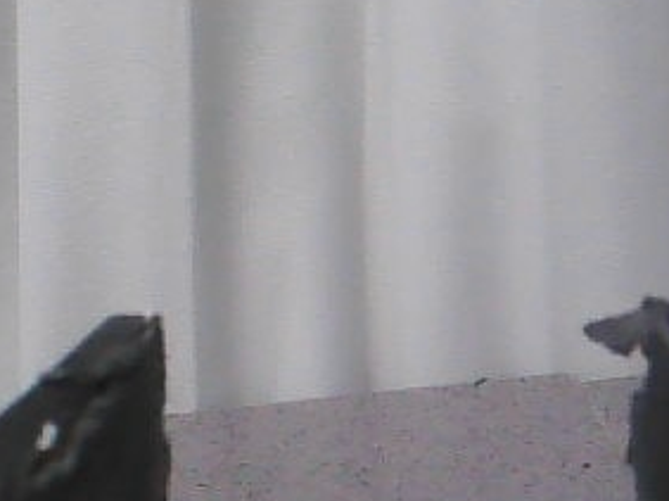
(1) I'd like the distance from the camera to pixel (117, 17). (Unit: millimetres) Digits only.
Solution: 587
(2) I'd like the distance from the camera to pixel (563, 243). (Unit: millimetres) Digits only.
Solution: 626
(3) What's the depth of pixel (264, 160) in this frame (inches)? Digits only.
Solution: 24.6
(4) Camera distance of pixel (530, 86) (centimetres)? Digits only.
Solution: 60.2
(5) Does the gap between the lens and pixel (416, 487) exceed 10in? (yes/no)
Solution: Yes
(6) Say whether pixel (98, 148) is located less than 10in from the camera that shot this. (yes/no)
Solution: No
